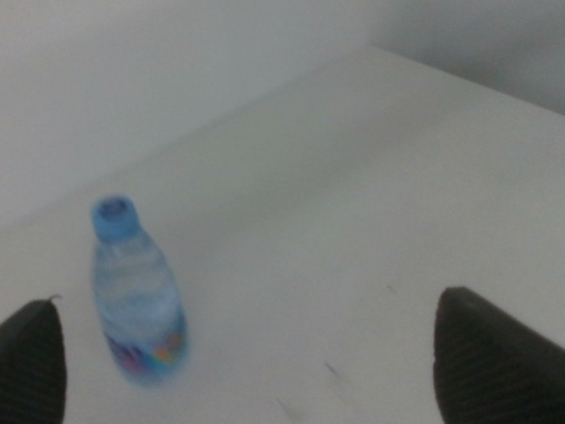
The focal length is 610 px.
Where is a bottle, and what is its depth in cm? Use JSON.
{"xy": [139, 302], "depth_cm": 43.7}
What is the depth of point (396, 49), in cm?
100.6
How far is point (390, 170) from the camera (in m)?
0.69
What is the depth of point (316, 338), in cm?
51.8
